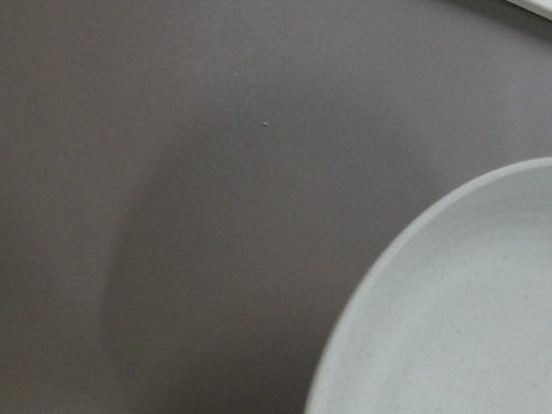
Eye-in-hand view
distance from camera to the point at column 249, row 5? Approx. 23.7 centimetres.
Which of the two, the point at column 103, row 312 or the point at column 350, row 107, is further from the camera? The point at column 350, row 107.
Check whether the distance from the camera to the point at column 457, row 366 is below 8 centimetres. No.
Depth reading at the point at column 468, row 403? Approx. 18.9 centimetres.
